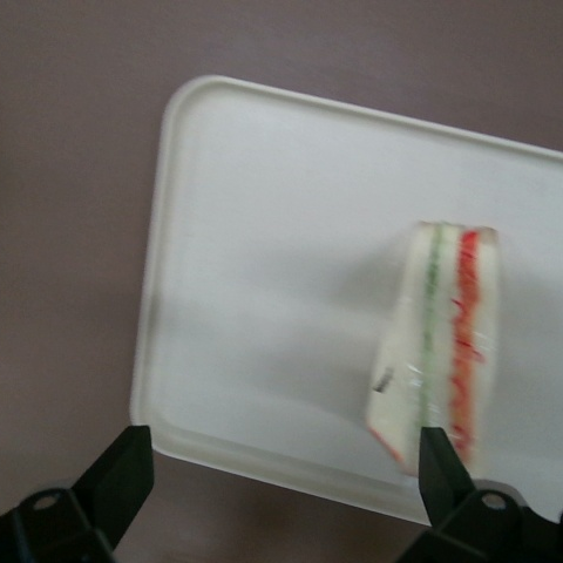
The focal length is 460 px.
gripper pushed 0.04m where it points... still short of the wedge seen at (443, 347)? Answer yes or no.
Yes.
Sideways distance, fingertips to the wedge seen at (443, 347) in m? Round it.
right by 0.08
